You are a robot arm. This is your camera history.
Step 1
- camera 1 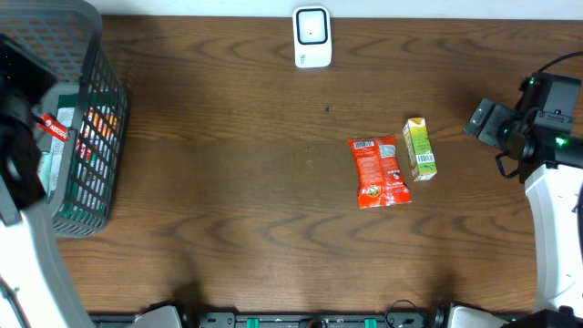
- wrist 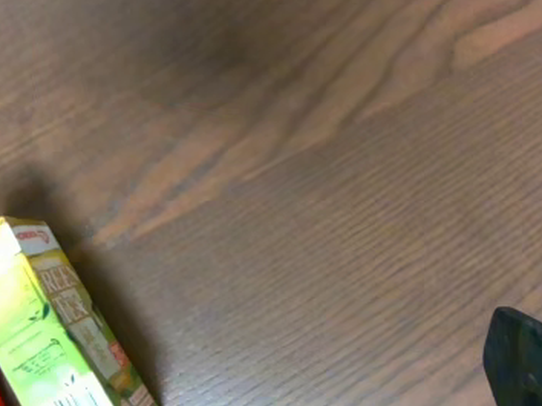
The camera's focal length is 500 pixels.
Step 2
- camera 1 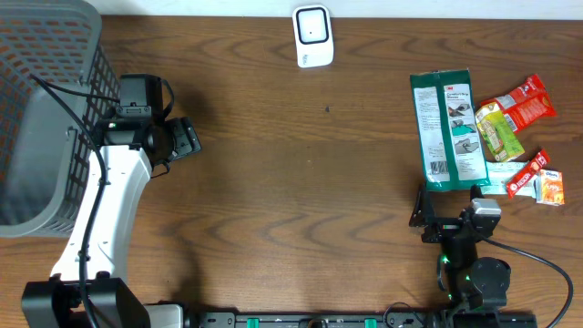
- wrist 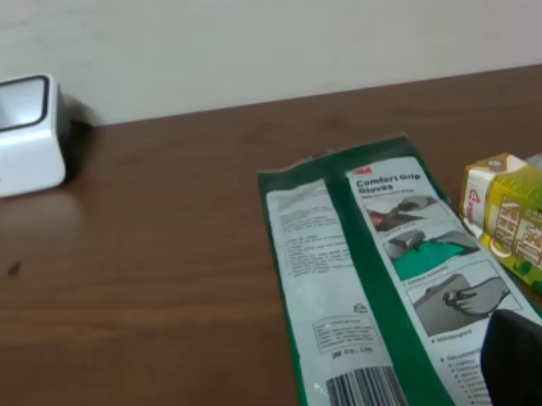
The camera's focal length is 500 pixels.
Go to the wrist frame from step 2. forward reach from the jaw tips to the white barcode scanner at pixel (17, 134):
15.0 in.
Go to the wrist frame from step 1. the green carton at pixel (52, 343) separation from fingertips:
6.5 in.
